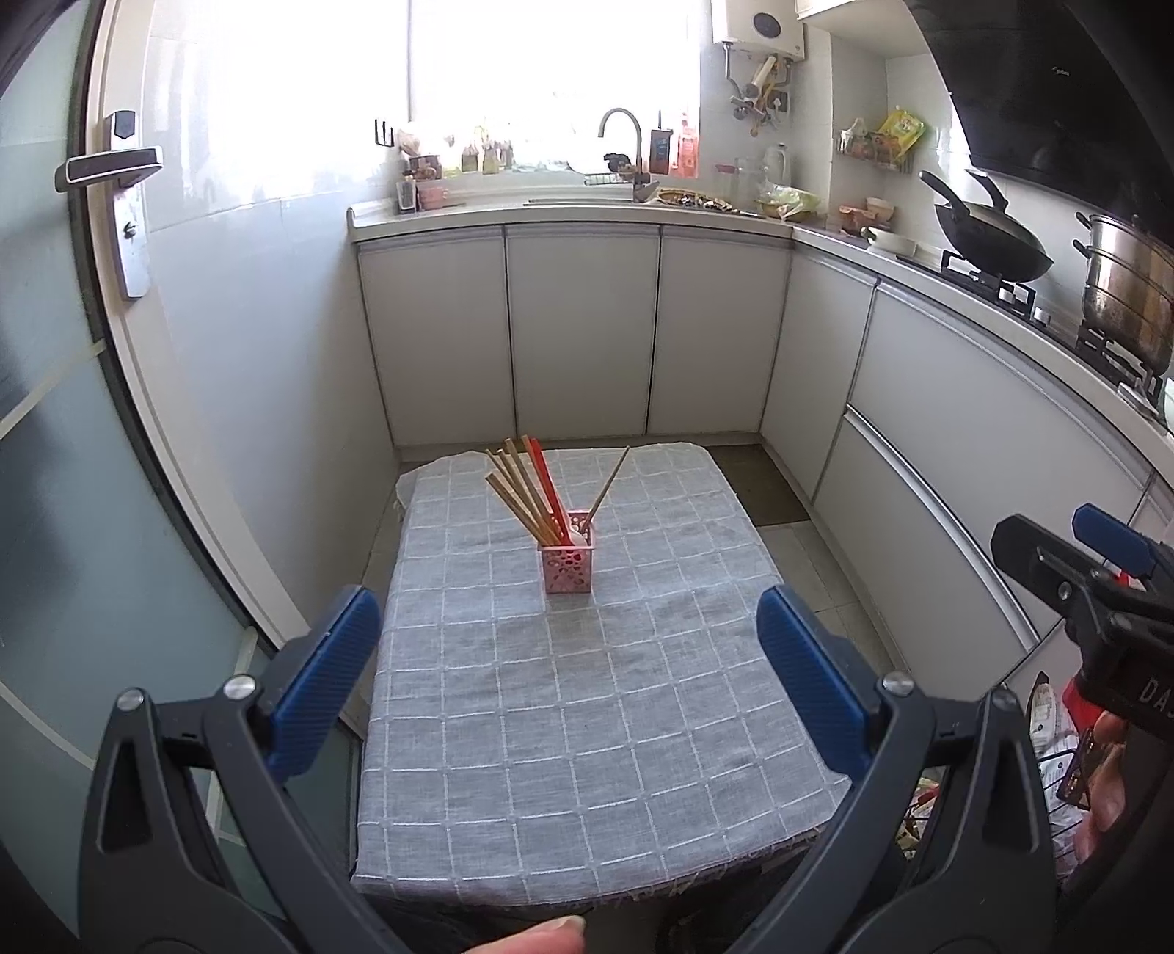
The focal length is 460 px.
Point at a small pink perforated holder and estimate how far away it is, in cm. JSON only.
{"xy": [567, 561], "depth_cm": 58.6}
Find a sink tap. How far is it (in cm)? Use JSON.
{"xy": [638, 154], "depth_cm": 120.0}
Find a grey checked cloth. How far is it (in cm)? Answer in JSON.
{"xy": [588, 718], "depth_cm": 46.4}
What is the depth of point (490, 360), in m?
1.181
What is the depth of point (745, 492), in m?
1.279
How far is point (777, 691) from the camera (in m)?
0.473
